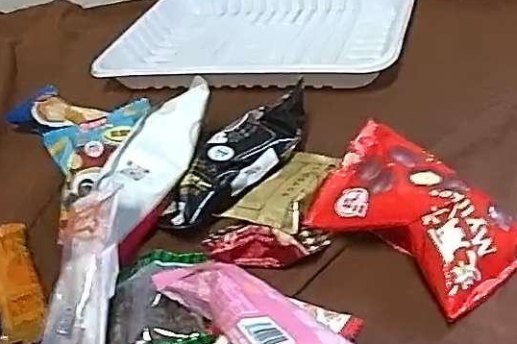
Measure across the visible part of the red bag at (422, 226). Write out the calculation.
True span ≈ 11.3 cm
Endpoints: (332, 167), (506, 280)
Span in the image = √((506 - 332)² + (280 - 167)²) = 207 px
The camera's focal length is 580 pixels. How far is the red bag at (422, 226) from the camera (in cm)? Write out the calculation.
Depth = focal length · true span / span in the image = 580 · 11.3 / 207 = 31.7 cm
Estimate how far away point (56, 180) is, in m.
0.431
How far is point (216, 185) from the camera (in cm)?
34.8
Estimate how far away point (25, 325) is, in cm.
30.2
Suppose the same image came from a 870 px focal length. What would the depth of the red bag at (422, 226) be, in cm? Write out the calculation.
Depth = focal length · true span / span in the image = 870 · 11.3 / 207 = 47.5 cm
